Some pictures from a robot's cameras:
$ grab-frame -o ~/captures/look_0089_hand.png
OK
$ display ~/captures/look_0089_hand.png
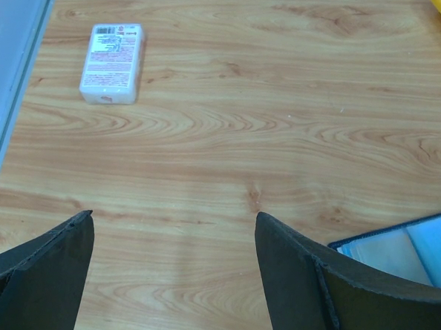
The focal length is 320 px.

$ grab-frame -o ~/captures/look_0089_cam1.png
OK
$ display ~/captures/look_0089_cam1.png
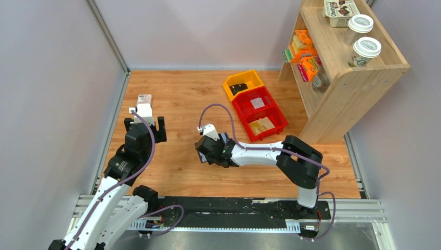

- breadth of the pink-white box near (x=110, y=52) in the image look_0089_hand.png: 7.3 centimeters
